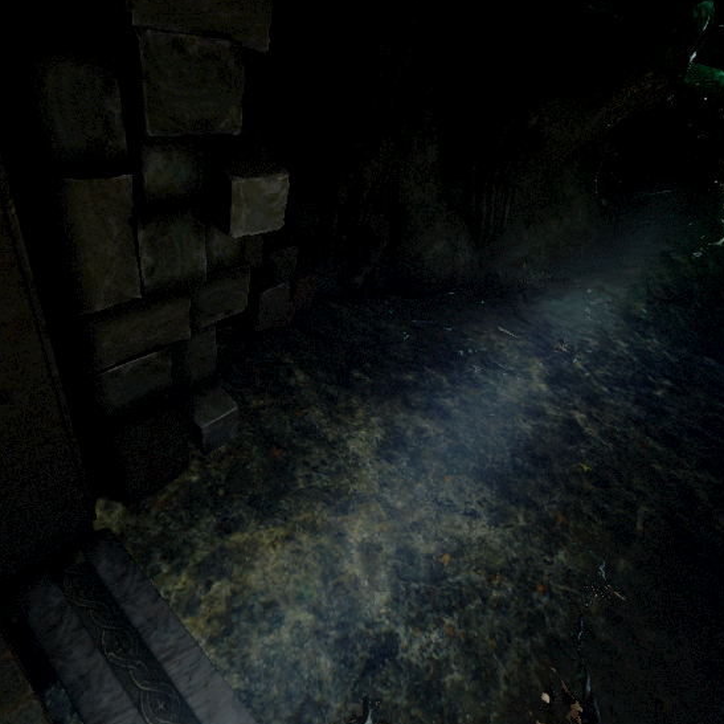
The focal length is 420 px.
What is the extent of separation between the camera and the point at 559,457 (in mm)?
3921

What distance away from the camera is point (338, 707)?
221 centimetres

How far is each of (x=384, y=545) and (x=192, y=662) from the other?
126 centimetres

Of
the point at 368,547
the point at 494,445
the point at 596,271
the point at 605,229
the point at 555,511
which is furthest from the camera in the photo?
the point at 605,229

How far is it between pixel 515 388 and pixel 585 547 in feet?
5.99

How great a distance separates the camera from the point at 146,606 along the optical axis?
2278 mm

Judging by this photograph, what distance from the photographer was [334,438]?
3.54m

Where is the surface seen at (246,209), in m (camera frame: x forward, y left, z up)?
(2.06, 0.57, 0.76)

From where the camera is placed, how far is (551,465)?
3813 mm

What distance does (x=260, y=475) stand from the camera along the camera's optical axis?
305 centimetres

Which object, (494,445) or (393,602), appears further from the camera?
(494,445)

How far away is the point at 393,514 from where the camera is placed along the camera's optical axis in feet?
10.1

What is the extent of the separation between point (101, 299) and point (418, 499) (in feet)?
8.07

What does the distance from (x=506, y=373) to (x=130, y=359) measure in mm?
3911

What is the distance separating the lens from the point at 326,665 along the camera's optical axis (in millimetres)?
2334

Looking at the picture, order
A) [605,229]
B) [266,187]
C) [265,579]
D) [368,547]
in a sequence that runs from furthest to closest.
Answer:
[605,229], [368,547], [265,579], [266,187]

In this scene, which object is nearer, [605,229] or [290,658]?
[290,658]

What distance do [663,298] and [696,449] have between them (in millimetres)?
4237

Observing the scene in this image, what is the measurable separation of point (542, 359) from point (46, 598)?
5185mm

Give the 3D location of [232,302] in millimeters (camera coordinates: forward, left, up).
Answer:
(2763, 856, 396)

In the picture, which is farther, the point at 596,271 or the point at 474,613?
the point at 596,271

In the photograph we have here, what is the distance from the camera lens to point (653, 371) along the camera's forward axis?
18.7 ft

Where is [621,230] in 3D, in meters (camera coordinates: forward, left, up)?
(9.10, -5.61, 2.85)
